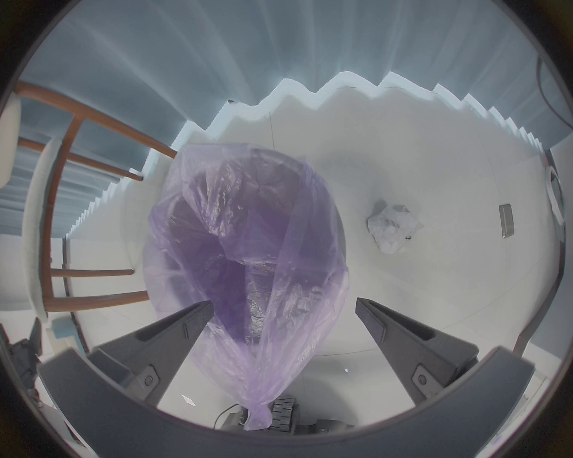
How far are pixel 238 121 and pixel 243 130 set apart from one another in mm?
54

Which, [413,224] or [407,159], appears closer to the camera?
[413,224]

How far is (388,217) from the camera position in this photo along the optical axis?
0.291 meters

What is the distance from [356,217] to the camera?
35.5 centimetres

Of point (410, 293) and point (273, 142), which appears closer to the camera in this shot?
point (410, 293)

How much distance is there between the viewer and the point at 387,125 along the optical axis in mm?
352

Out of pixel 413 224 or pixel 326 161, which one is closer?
pixel 413 224

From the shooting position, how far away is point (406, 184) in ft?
1.092

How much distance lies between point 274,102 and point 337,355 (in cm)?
78.8

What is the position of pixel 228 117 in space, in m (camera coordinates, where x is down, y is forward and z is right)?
(-0.398, 0.462, -0.203)

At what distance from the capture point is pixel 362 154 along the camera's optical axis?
363 millimetres

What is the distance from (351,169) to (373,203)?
10.4cm

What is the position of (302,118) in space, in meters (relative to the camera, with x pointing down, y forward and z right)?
(-0.334, 0.406, 0.053)

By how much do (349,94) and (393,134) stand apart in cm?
19.9

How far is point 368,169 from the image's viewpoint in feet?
1.171

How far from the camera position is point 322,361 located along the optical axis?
33.1cm

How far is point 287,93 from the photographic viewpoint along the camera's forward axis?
425 millimetres

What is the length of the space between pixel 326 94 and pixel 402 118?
25.3 centimetres

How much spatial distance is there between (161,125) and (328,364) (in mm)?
939

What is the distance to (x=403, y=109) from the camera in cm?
34.2

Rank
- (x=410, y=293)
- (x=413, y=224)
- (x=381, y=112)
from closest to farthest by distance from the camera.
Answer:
1. (x=413, y=224)
2. (x=410, y=293)
3. (x=381, y=112)

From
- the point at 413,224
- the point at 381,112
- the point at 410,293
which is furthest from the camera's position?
the point at 381,112

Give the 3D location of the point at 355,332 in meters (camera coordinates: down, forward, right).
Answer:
(0.260, 0.326, 0.179)
